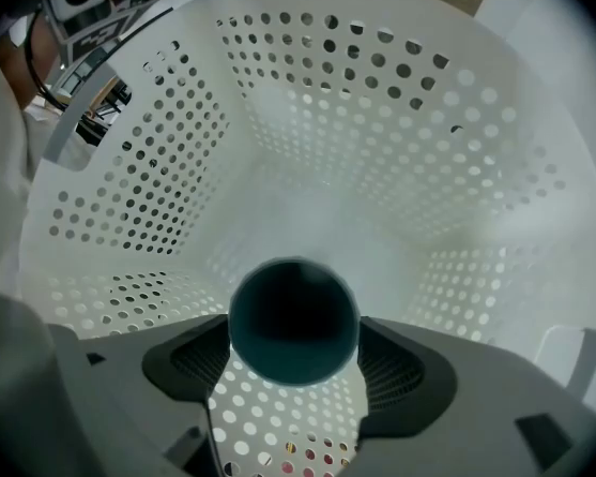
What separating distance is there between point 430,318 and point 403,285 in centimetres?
5.9

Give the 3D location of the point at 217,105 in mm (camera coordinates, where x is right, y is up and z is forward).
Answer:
(-87, 146, 134)

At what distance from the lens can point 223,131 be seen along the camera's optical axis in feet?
0.532

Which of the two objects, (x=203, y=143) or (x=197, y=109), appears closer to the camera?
(x=197, y=109)

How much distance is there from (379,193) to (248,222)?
0.173 m

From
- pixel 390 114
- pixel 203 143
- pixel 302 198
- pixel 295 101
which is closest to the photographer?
pixel 390 114

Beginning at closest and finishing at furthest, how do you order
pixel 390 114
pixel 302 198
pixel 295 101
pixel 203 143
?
1. pixel 390 114
2. pixel 295 101
3. pixel 203 143
4. pixel 302 198

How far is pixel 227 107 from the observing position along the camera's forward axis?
0.144 m

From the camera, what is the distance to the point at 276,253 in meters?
0.216

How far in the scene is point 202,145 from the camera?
0.151 m

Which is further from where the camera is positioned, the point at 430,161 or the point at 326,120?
the point at 326,120

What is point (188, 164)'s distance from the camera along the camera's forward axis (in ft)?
0.493

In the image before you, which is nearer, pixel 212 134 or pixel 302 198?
pixel 212 134

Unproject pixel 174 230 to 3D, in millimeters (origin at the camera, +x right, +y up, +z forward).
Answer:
(-159, 10, 176)

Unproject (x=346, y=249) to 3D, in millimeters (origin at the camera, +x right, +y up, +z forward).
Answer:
(64, -14, 207)

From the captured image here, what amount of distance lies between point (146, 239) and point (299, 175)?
21.3cm

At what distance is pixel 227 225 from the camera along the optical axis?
0.222 meters

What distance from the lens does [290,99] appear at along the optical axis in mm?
117

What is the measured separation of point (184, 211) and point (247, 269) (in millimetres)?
115

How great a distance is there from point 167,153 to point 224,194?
10.3 cm

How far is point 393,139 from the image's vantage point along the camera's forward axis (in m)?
0.104

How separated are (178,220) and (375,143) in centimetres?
23.2

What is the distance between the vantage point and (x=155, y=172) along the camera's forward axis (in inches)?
4.73
